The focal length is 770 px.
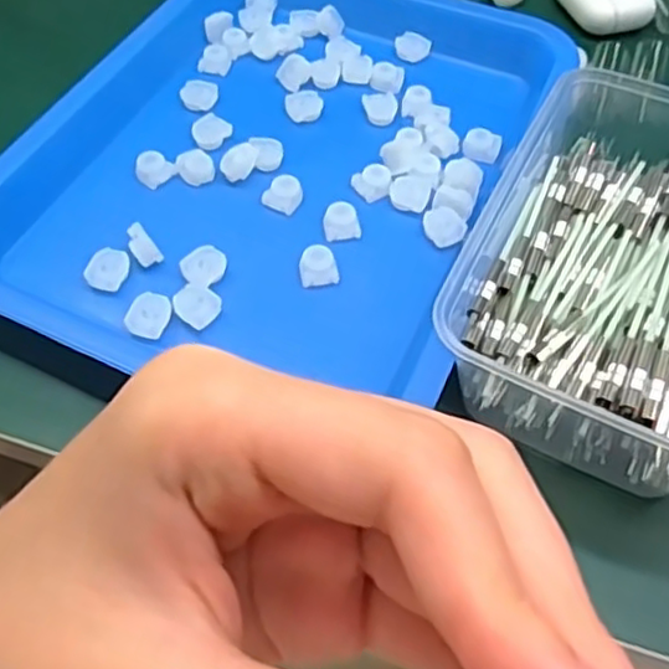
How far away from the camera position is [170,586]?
0.122 meters

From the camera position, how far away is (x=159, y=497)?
0.119 metres

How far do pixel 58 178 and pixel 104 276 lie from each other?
0.222 ft

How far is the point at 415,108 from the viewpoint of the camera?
394 millimetres

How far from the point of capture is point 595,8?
436 mm

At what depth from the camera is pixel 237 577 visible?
144 millimetres

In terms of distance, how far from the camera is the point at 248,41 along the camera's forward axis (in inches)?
16.81

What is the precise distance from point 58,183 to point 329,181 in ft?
0.433

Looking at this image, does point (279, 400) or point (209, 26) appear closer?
point (279, 400)

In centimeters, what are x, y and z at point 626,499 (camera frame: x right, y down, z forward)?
(10.8, 6.0, 29.8)

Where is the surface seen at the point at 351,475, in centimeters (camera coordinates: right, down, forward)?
(0.2, 1.9, 10.7)

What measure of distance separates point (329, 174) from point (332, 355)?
4.07 inches

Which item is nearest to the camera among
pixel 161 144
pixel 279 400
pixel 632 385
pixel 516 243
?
pixel 279 400

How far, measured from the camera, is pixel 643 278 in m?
0.301

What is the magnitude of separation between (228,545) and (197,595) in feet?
0.060

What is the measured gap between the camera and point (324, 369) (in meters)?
0.321

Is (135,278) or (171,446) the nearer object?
(171,446)

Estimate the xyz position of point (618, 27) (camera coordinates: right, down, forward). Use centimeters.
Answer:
(16.6, -18.0, 43.9)

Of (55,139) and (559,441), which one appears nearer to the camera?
(559,441)

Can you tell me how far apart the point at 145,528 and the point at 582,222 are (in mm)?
251

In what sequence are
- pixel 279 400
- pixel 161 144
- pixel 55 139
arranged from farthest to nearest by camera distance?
1. pixel 161 144
2. pixel 55 139
3. pixel 279 400

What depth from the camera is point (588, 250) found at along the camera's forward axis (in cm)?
31.4

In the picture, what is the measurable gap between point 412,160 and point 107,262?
15.3 cm
